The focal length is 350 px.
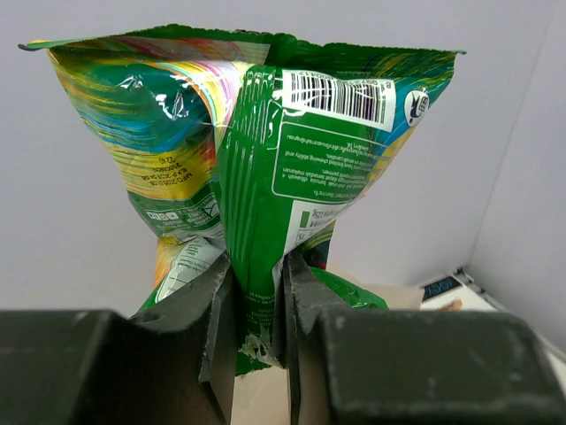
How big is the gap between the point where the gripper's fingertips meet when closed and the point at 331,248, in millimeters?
405

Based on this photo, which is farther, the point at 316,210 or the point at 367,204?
the point at 367,204

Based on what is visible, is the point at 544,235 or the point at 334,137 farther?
the point at 544,235

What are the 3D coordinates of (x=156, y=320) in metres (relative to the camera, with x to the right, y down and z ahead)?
(-0.025, 0.022, 0.072)

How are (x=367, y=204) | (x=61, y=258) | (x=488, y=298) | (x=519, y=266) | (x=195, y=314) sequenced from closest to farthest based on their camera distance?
(x=195, y=314)
(x=61, y=258)
(x=367, y=204)
(x=519, y=266)
(x=488, y=298)

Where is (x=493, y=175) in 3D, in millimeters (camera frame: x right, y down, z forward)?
(386, -71, 610)

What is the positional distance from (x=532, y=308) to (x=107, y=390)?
758mm

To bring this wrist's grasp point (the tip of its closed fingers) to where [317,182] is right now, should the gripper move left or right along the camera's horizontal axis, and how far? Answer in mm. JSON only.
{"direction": "right", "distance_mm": 18}

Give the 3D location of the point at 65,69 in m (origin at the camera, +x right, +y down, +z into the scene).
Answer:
(-0.063, -0.044, 0.102)

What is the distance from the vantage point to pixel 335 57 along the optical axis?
113 millimetres

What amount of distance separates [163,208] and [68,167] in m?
0.276

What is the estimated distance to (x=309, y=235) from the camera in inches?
4.44

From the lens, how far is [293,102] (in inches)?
3.79

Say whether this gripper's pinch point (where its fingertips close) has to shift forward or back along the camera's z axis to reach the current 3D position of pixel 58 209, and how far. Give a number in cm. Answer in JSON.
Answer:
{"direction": "forward", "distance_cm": 20.9}

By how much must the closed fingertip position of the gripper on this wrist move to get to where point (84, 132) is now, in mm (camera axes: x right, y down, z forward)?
(-180, -97, 183)

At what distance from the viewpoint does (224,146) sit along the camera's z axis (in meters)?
0.102

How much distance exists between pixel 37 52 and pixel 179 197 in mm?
274

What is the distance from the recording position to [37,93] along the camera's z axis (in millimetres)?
304

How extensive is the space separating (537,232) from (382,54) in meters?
0.616

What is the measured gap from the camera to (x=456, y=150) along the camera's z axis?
542 mm

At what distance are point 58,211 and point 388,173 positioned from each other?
0.425 m

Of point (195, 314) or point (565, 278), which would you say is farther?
point (565, 278)

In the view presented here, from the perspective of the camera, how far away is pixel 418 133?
1.623 feet

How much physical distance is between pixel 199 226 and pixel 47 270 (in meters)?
0.347

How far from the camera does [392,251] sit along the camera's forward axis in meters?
0.608

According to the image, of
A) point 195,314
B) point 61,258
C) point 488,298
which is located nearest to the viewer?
point 195,314

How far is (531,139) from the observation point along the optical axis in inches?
21.47
